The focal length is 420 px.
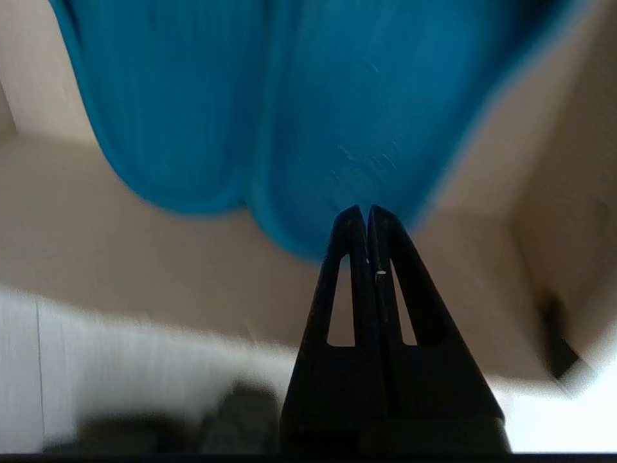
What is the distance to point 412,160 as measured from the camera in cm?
21.6

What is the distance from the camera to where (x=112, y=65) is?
0.647ft

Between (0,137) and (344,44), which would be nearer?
(344,44)

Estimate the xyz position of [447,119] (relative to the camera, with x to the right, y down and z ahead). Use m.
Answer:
(0.069, -0.056, 0.204)

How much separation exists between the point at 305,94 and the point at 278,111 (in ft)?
0.05

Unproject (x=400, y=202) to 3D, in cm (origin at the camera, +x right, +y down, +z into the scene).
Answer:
(5.1, -1.6, 22.5)

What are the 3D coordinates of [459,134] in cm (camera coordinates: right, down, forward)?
(7.7, -5.0, 20.8)

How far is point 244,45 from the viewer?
0.621 ft

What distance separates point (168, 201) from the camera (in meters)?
0.23

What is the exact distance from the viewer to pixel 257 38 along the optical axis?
18.7 centimetres

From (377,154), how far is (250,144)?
0.214ft

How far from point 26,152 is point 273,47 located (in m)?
0.18

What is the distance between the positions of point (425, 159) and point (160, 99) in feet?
0.44

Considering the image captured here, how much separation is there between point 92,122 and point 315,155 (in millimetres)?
109

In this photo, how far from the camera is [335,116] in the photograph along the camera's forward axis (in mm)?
203

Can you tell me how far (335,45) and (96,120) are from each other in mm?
119

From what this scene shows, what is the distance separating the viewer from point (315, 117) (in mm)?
203

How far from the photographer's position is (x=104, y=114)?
8.02 inches

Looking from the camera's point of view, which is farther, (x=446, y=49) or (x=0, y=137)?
(x=0, y=137)

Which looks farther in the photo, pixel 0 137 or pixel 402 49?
pixel 0 137

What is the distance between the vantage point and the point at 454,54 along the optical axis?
0.19 meters
